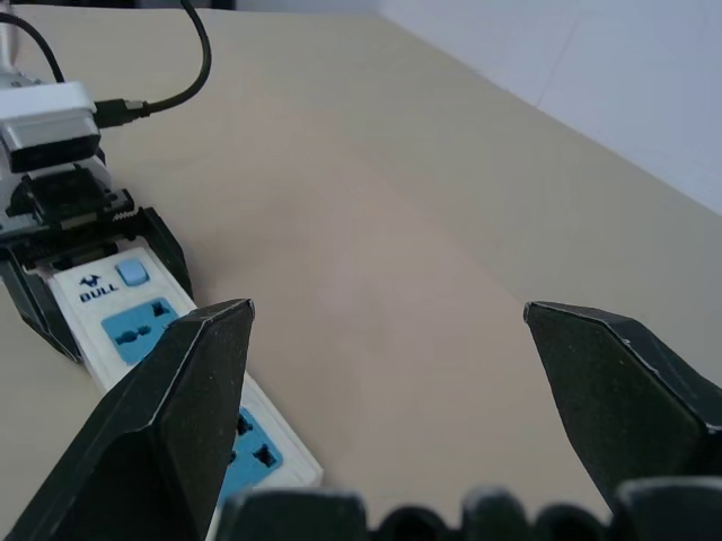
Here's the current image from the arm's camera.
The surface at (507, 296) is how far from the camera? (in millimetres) 357
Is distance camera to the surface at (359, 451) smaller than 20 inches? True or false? true
